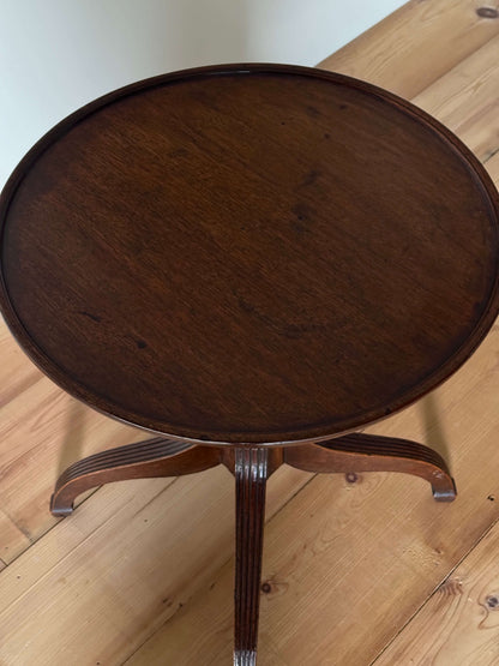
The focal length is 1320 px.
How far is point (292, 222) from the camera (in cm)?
153.6
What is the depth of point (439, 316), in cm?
145.2
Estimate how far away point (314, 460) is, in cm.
172.1
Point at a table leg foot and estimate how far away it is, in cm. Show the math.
Pixel: (248, 550)
Edge pixels: (244, 665), (251, 447)
Size in pixels = √((251 - 244)² + (665 - 447)²) = 218 px
Physical size ≈ 27.0 cm
Depth = focal length · physical size / size in pixels = 1320 · 27.0 / 218 = 163.5 cm
